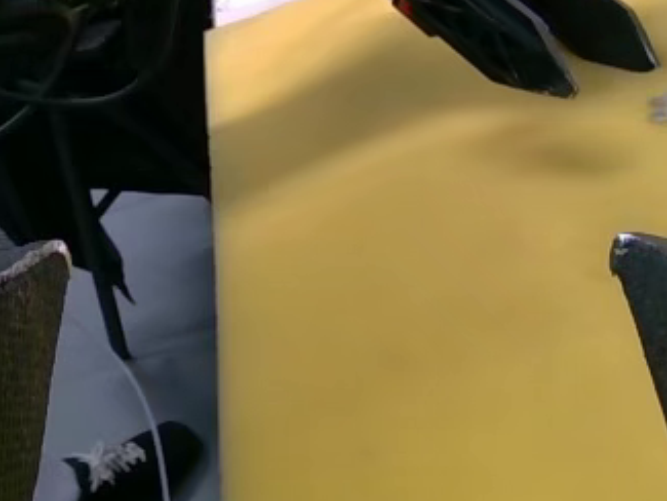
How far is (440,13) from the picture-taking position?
13.67 inches

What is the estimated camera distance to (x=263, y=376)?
0.941 feet

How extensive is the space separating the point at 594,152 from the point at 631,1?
110 millimetres

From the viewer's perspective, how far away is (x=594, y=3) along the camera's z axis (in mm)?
355

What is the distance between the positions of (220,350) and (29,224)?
61.6cm

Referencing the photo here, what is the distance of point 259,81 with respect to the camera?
0.439 meters

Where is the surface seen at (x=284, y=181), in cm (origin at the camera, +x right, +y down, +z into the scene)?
(-2.2, -3.2, 36.5)

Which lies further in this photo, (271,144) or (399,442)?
(271,144)

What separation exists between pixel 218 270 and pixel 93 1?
0.445 ft

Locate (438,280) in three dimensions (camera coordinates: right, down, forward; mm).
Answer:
(37, 10, 295)

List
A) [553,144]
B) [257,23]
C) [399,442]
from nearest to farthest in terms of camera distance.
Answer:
[399,442]
[553,144]
[257,23]

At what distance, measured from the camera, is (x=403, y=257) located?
0.308m

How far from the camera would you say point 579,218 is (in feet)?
0.970

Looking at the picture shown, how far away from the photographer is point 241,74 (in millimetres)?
450

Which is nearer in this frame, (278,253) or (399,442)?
(399,442)

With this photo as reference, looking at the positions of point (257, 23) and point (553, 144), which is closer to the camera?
point (553, 144)

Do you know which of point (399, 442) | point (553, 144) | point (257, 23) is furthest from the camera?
point (257, 23)

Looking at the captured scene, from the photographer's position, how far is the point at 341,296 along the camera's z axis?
0.303 meters

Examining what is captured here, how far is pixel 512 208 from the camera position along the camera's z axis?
310mm

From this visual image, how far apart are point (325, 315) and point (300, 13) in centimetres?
25.2

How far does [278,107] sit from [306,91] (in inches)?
0.68

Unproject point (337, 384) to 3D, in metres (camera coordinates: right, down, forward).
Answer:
(0.001, 0.044, 0.274)
